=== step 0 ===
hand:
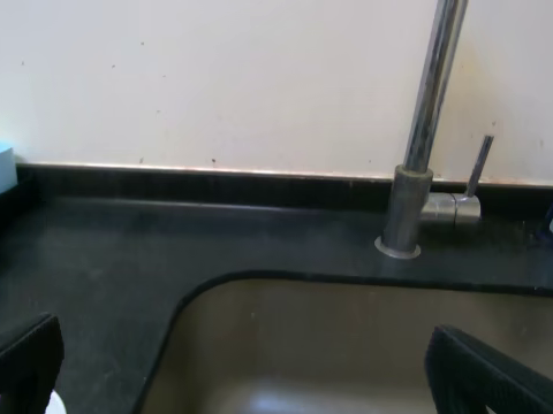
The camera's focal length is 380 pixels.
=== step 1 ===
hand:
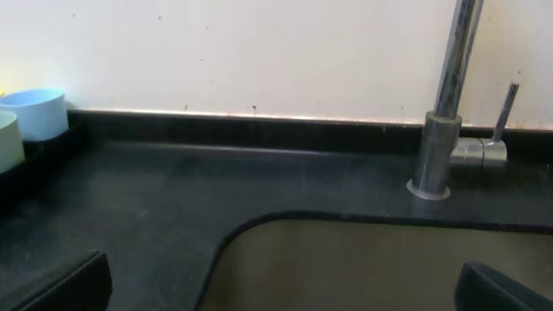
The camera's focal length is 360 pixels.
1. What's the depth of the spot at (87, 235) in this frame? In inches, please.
14.1 in
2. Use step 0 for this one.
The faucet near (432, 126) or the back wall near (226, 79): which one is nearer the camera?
The faucet
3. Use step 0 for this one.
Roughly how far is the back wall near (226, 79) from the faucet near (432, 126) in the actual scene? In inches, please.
9.4 in
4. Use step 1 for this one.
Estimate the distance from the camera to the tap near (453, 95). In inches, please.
14.4 in
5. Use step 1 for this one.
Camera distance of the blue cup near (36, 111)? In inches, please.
17.8 in
